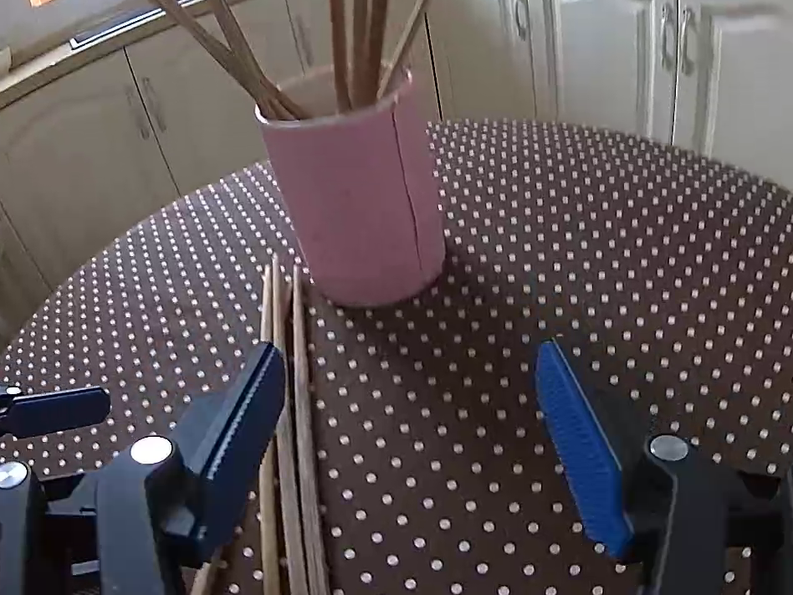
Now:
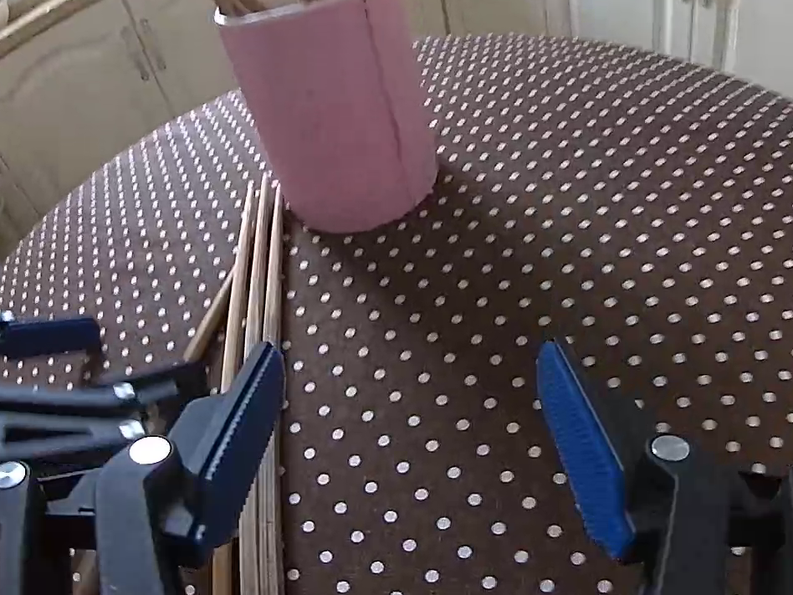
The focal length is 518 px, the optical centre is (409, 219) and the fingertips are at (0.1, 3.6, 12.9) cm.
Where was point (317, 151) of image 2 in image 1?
[344, 237]
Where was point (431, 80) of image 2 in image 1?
[435, 166]
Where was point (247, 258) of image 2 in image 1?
[277, 327]
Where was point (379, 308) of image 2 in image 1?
[400, 373]
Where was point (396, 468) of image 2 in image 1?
[423, 503]
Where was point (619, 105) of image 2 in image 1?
[604, 189]
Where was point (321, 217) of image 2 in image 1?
[344, 293]
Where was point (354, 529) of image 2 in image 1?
[389, 554]
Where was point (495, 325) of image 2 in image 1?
[500, 386]
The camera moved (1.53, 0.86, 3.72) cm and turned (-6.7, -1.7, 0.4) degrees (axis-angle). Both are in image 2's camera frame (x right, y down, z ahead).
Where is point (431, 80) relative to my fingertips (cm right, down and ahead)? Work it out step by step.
Same point in image 1: (435, 166)
Lens distortion: too large to triangulate
Estimated depth ≈ 34.3 cm
Right of the camera ≈ 1.5 cm
Down from the camera ≈ -9.4 cm
From the fingertips = (right, down, depth) − fingertips = (1.5, -9.4, 34.3) − (0.1, 3.6, 12.9) = (1.4, -13.0, 21.4) cm
Between the fingers? no
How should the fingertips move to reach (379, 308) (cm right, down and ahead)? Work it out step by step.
Same point in image 1: (400, 373)
Lens distortion: small
Without the rotation = (400, 373) rotated by (6.7, 1.7, -0.4) degrees = (416, 309)
Shift in x = 416 − 379 = 37 px
Pixels from centre = 416 − 409 = 7 px
Depth = (focal length × move right − pixels from centre × move ahead) / shift = (518 × 1.53 − 7 × 3.72) / 37 = (792.54 − 26.04) / 37 = 766.5 / 37 = 20.7 cm
Right of the camera = (x − centre x) × depth / focal length = (379 − 409) × 20.7 / 518 = -1.2 cm
Down from the camera = (y − centre y) × depth / focal length = (308 − 219) × 20.7 / 518 = 3.6 cm
From the fingertips = (right, down, depth) − fingertips = (-1.2, 3.6, 20.7) − (0.1, 3.6, 12.9) = (-1.3, 0.0, 7.8) cm
Between the fingers? no
